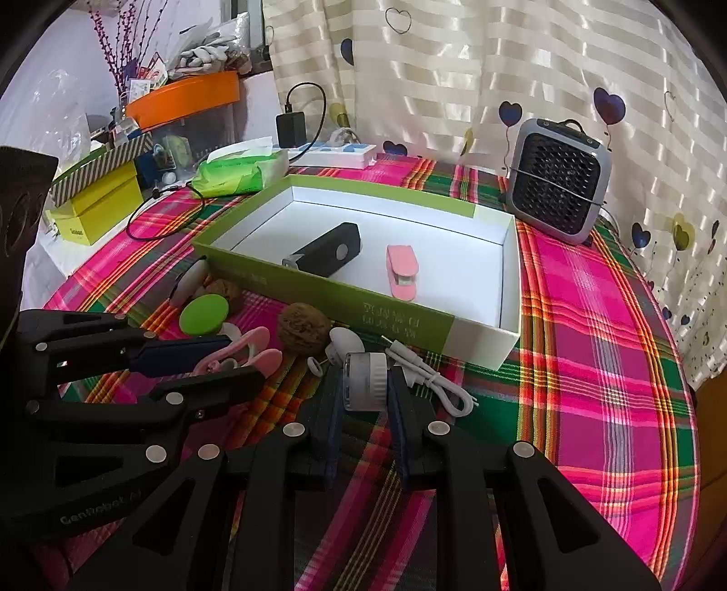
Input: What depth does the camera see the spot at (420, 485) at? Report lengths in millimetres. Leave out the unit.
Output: 67
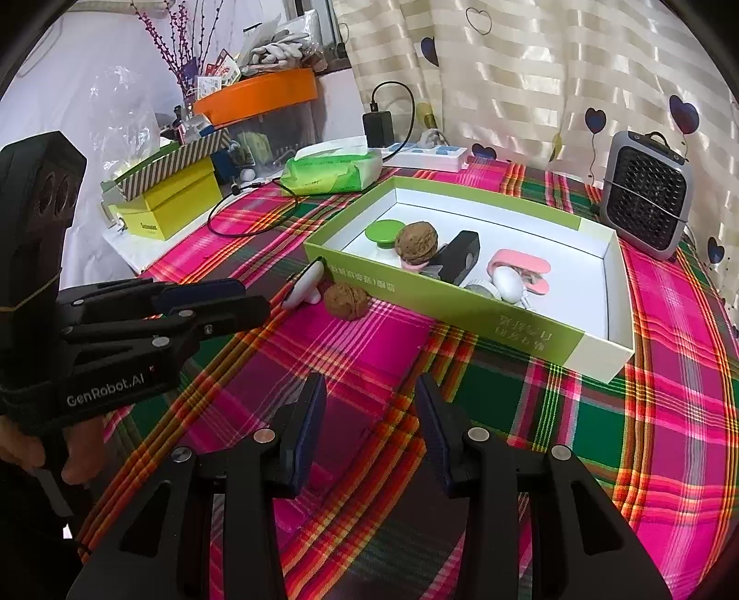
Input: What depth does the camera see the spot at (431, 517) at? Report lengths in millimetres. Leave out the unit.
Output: 104
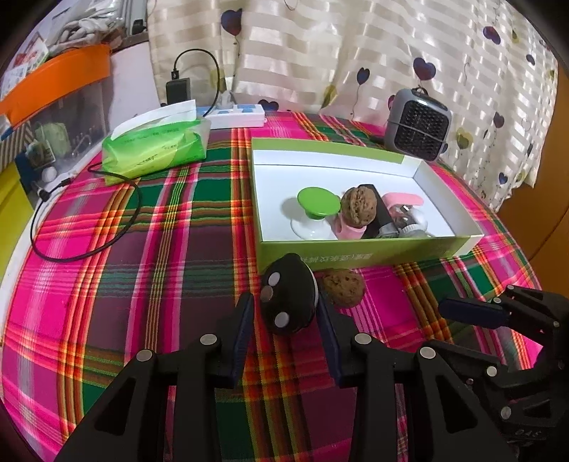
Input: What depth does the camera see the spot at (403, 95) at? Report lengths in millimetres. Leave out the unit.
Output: 268
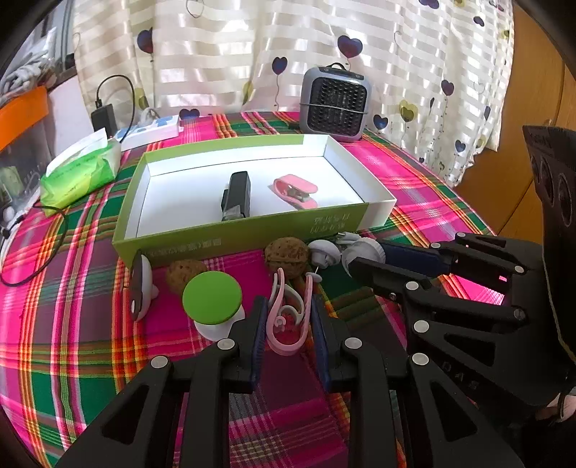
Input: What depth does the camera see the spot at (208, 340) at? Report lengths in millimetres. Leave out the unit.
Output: 122
